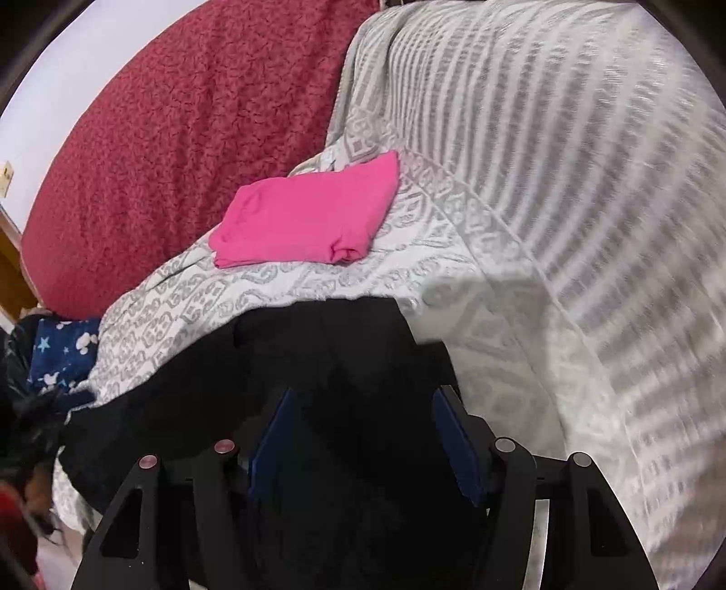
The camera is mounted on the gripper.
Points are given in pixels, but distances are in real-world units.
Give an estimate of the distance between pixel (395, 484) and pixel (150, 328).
Estimated: 489 millimeters.
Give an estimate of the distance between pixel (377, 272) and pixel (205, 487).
Estimated: 225 millimeters.
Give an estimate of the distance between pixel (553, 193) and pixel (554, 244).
Estimated: 32 millimeters.
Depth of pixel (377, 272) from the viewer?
Approximately 256 millimeters.
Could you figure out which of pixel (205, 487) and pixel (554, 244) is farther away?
Pixel (554, 244), I'd say.
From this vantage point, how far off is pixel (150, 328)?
It's roughly 397 millimeters from the lens.
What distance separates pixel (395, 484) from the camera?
About 121 millimeters from the camera.
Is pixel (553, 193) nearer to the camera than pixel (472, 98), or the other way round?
The closer one is pixel (553, 193).
